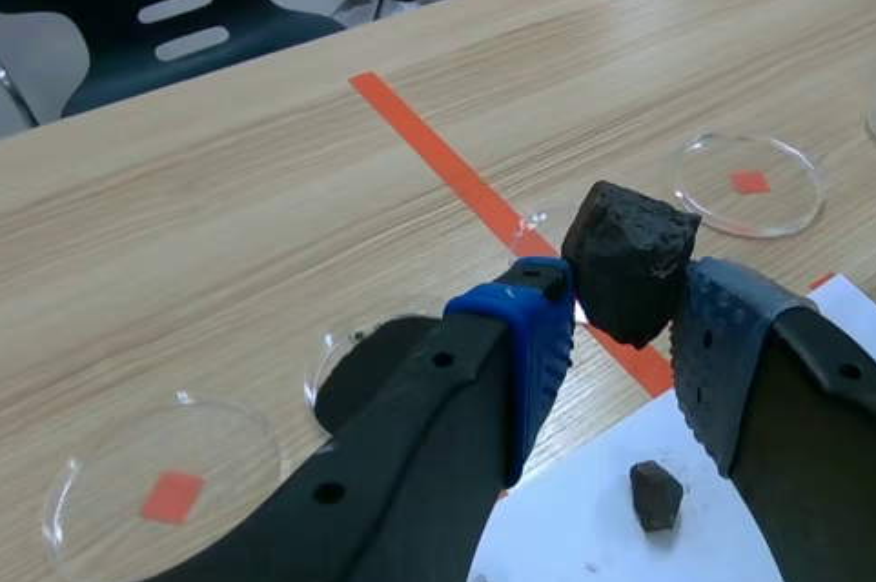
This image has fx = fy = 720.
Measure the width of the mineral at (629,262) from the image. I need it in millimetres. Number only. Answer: 28
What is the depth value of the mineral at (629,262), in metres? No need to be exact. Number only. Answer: 0.14
